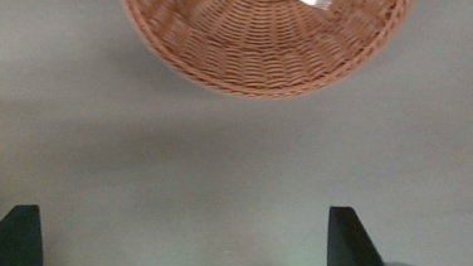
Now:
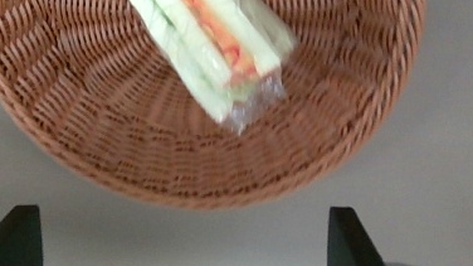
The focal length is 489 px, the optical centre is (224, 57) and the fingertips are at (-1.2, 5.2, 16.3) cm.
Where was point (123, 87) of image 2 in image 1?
[220, 20]
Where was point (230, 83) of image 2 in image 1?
out of view
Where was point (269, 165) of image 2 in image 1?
[335, 56]
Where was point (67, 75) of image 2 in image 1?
[178, 17]
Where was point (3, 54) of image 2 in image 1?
[139, 4]
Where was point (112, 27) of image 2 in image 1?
out of view
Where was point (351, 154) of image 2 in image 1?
[392, 35]
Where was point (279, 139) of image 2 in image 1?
[337, 38]
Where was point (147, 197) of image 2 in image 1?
[252, 93]
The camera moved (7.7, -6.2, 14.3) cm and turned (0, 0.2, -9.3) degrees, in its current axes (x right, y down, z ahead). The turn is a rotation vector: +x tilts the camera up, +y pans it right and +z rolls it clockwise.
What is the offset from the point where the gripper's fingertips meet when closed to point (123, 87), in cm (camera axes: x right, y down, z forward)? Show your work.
Same point in image 1: (220, 20)
Lens distortion: small
Without the rotation = (220, 20) rotated by (0, -0.2, 9.3) degrees = (224, 20)
Parallax in x = 224 − 123 = 101 px
Pixels from centre = 224 − 224 = 0 px
Depth = (focal length × move right − pixels from centre × move ahead) / parallax = (489 × 7.7 − 0 × 14.3) / 101 = (3765.3 − 0) / 101 = 3765.3 / 101 = 37.3 cm
Right of the camera = (x − centre x) × depth / focal length = (123 − 224) × 37.3 / 489 = -7.7 cm
Down from the camera = (y − centre y) × depth / focal length = (87 − 57) × 37.3 / 489 = 2.3 cm
From the fingertips = (right, down, depth) − fingertips = (-7.7, 2.3, 37.3) − (-1.2, 5.2, 16.3) = (-6.5, -2.9, 21.0) cm
Is that point where the fingertips would close? no
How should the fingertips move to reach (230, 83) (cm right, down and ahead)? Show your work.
Same point in image 1: out of view, so can't triangulate
Depth ≈ 24.6 cm
Right of the camera = (x − centre x) × depth / focal length = (230 − 224) × 24.6 / 489 = 0.3 cm
Down from the camera = (y − centre y) × depth / focal length = (83 − 57) × 24.6 / 489 = 1.3 cm
From the fingertips = (right, down, depth) − fingertips = (0.3, 1.3, 24.6) − (-1.2, 5.2, 16.3) = (1.5, -3.9, 8.3) cm
Is that point where the fingertips would close? no
